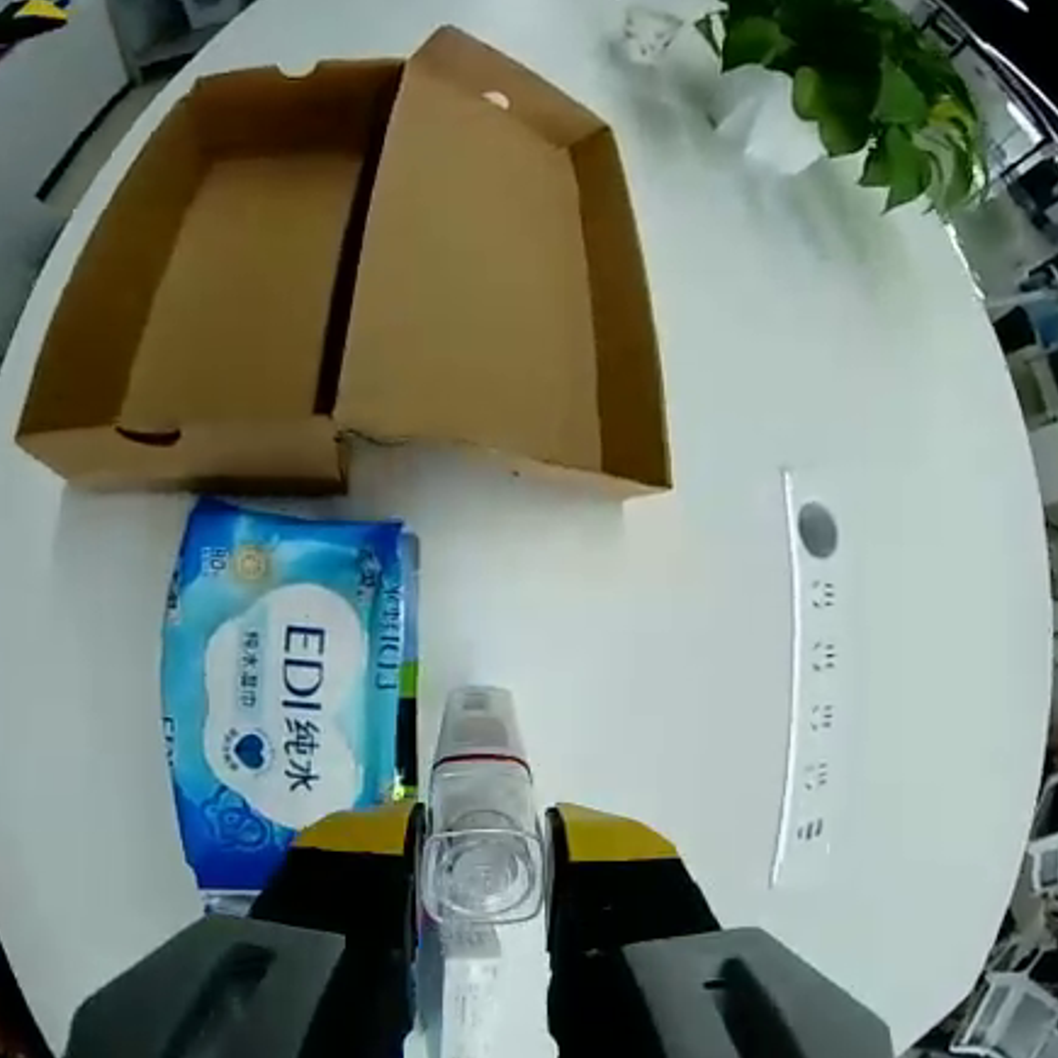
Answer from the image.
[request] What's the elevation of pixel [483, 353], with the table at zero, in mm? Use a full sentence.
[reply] Measured up from the table, pixel [483, 353] is at 52 mm.
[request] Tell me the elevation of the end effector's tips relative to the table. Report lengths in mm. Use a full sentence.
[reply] To bring its tips level with the table, the hand must descend 128 mm.
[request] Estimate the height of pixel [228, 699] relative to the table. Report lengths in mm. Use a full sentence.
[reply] Measured up from the table, pixel [228, 699] is at 37 mm.
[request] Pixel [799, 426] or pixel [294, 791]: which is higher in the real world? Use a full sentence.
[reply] The one that's higher is pixel [294, 791].
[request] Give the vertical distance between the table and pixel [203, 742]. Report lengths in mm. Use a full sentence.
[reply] Pixel [203, 742] is 35 mm above the table.
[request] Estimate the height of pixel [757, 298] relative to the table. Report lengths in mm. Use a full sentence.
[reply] Measured up from the table, pixel [757, 298] is at 0 mm.
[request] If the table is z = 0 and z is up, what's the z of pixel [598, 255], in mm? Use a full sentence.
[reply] Measured up from the table, pixel [598, 255] is at 23 mm.
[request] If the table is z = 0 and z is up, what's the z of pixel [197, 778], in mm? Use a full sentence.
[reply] Measured up from the table, pixel [197, 778] is at 35 mm.
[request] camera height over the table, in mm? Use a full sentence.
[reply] The lens's height over the table is 258 mm.
